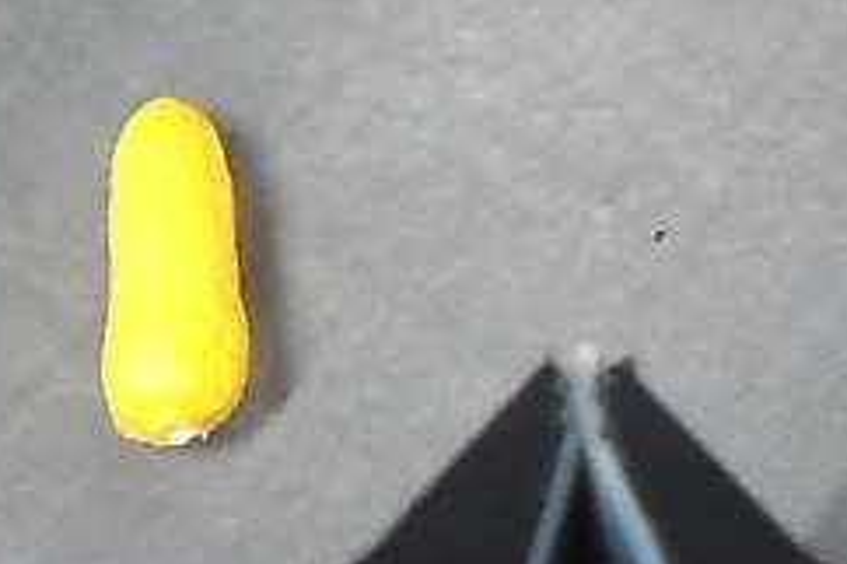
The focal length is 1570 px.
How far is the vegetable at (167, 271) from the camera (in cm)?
51.1
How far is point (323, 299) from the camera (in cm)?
55.9
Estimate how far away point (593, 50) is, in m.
0.628
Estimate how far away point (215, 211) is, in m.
0.544
